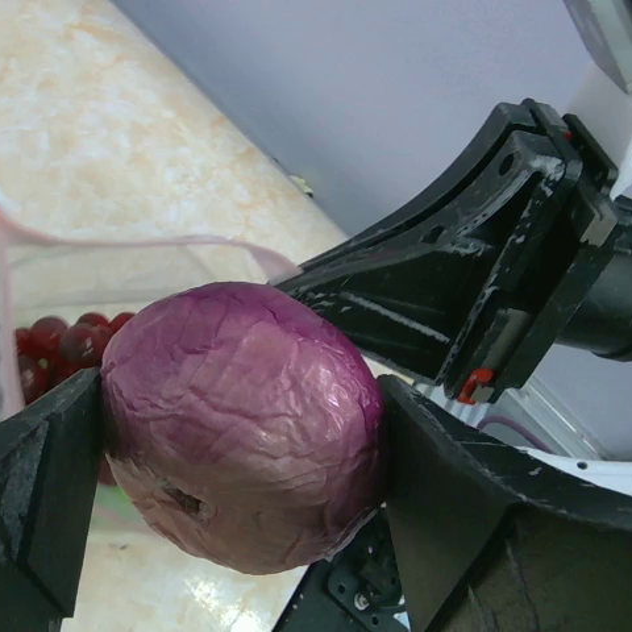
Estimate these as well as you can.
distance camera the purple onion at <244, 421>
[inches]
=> That's 4.4 in.
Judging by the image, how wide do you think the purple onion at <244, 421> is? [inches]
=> I'd say 2.4 in.
